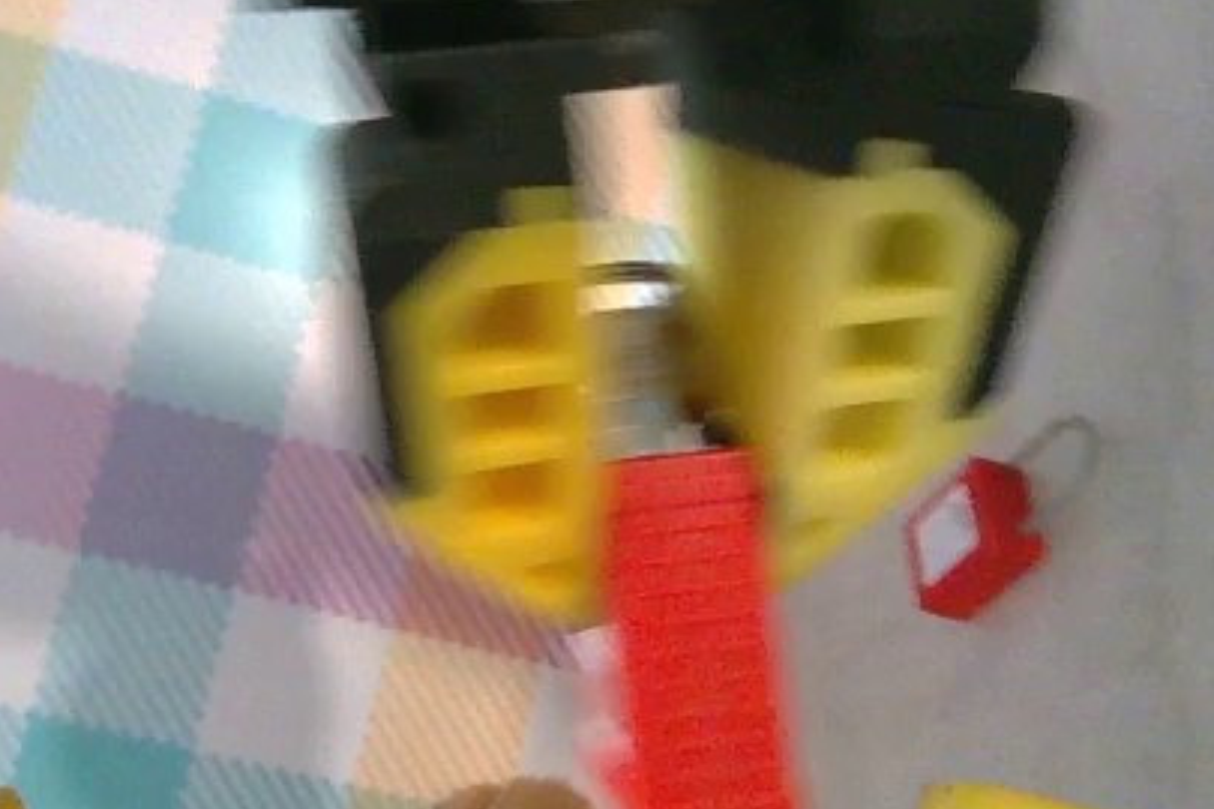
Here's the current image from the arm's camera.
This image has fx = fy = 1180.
<question>Looking at this image, is the labelled red padlock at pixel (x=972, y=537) too wide for a gripper whose fingers open to 5 centimeters? Return a boolean.</question>
<answer>false</answer>
<question>Camera stays still; the labelled red padlock moves. Right or left to be horizontally centred?</question>
<answer>left</answer>
